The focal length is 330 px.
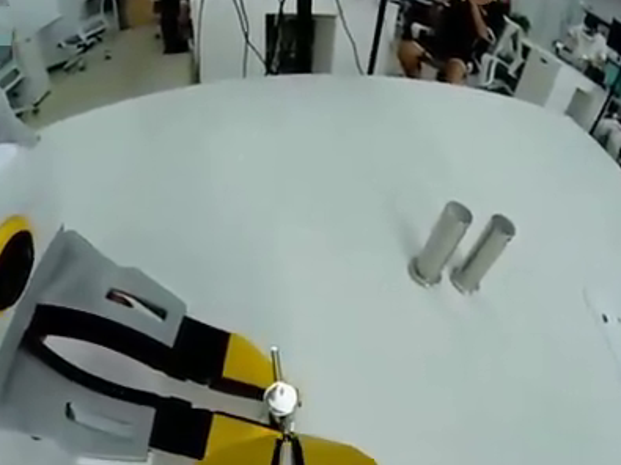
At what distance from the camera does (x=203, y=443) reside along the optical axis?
0.102 metres

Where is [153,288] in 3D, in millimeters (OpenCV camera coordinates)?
(-64, 22, 124)

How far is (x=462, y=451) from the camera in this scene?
0.152m

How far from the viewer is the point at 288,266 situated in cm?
23.0

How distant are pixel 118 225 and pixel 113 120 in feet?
0.701

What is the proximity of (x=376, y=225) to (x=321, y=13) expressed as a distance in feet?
6.284

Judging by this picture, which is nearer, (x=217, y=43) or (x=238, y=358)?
(x=238, y=358)

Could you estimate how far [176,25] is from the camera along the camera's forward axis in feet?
8.880

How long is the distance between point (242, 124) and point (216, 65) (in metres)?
1.748

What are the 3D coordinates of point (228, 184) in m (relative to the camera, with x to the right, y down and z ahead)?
(-0.070, -0.043, 0.284)

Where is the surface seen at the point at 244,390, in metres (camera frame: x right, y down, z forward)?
(-0.027, 0.067, 0.129)

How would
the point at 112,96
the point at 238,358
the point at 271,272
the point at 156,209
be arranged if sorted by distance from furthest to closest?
the point at 112,96 > the point at 156,209 > the point at 271,272 > the point at 238,358

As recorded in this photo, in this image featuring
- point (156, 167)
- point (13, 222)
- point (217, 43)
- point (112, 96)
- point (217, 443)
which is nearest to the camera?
point (13, 222)

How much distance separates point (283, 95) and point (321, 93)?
0.173 ft

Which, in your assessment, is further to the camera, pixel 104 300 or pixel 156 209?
pixel 156 209

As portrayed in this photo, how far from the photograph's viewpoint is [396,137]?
1.222 feet

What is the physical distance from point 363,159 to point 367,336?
19.3 cm

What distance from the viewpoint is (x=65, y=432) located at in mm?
74

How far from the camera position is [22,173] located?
0.057 metres

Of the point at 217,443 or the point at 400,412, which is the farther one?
the point at 400,412

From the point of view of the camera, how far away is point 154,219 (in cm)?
24.9

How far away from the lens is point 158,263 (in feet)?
0.722

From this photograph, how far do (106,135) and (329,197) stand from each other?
0.921 ft
